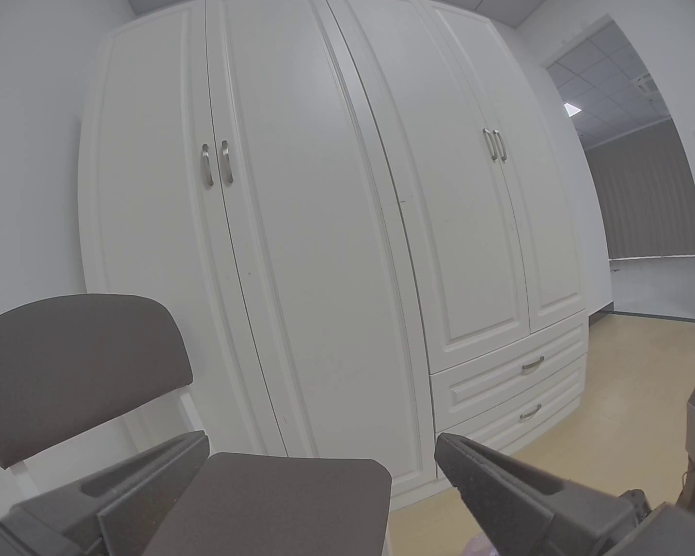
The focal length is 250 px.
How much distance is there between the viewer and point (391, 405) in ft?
1.90

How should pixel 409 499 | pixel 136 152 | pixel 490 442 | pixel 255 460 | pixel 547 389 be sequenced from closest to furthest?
1. pixel 255 460
2. pixel 136 152
3. pixel 409 499
4. pixel 490 442
5. pixel 547 389

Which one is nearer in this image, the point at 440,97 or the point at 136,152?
the point at 136,152

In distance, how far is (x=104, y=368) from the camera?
0.26 meters

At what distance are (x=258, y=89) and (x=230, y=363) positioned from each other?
0.68 meters

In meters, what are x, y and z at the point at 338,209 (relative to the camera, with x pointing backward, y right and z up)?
(-0.572, -0.020, 0.157)

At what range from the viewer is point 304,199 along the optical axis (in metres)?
0.56

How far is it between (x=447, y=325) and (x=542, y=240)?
485 millimetres

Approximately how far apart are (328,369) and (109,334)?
0.44m

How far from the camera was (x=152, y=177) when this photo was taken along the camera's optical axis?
1.559ft

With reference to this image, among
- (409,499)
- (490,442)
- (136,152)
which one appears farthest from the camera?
(490,442)

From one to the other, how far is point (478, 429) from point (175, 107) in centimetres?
123.7

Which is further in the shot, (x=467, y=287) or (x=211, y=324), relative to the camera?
(x=467, y=287)

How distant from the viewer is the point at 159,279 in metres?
0.47

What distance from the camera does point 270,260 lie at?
0.53 metres

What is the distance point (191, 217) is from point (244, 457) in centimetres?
51.5

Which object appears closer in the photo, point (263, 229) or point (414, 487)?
point (263, 229)

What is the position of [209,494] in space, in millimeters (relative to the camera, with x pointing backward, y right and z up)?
(-270, -215, -339)

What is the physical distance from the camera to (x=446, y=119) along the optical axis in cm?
66.8

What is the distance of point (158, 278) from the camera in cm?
46.8

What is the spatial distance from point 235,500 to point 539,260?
39.50 inches

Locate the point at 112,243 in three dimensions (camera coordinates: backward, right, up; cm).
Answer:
(-44.3, -54.3, 10.2)

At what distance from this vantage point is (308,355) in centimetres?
53.7
